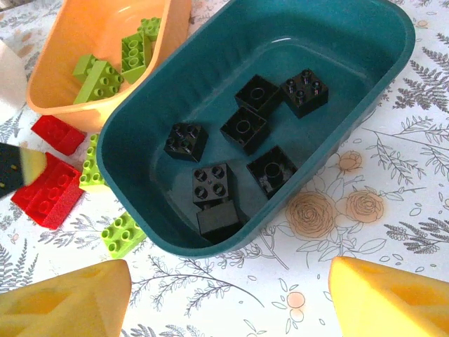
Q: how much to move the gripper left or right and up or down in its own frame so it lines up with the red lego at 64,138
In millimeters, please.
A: Left by 184 mm, then down by 29 mm
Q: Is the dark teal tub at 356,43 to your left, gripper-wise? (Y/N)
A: N
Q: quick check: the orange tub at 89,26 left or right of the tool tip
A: Left
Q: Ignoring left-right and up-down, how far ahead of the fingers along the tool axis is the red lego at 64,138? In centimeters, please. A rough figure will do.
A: 23 cm
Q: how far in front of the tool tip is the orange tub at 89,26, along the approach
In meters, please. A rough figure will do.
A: 0.36 m
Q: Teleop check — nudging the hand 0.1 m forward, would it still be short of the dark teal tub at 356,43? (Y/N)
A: Y
